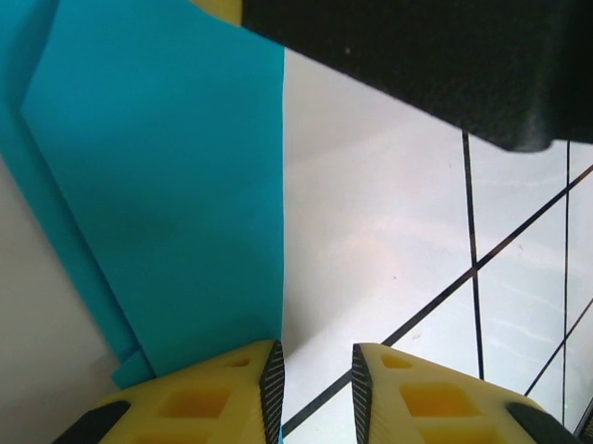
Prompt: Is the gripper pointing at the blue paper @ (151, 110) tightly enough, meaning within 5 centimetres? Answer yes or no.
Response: no

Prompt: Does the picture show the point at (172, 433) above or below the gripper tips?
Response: below

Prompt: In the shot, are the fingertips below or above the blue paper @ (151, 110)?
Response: below

